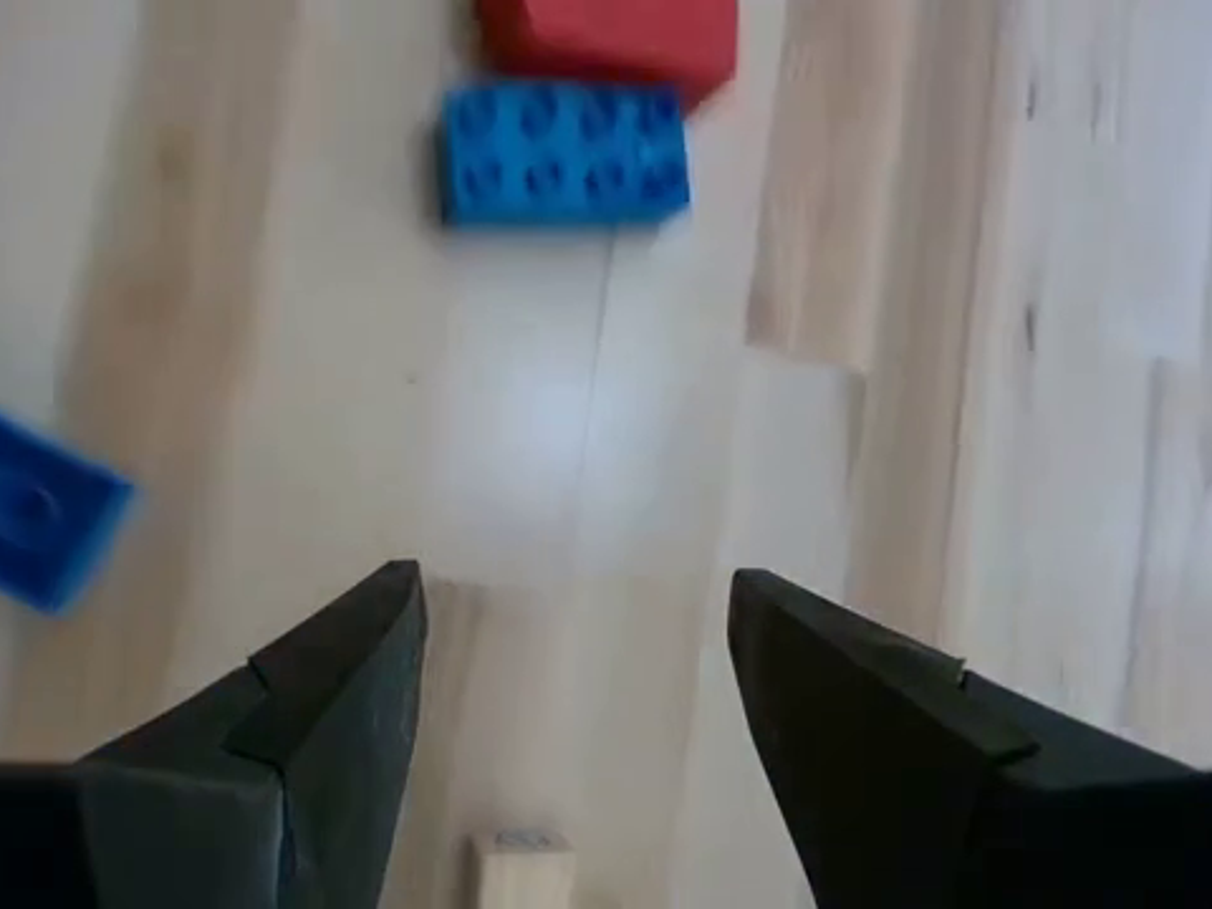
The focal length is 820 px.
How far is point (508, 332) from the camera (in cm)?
22.4
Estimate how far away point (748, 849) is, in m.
0.233
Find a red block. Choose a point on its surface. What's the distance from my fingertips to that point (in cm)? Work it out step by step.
Where the fingertips would meet: at (590, 599), depth ≈ 10.9 cm
Red block: at (645, 41), depth ≈ 20.7 cm
Forward = object depth - fingertip depth = 20.7 - 10.9 = 9.8 cm
Right of the fingertips ≈ 2.3 cm
Down from the fingertips ≈ -12.4 cm
Total distance = √(forward² + right² + down²) = √(9.8² + 2.3² + (-12.4)²) = 16.0 cm
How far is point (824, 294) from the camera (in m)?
0.249
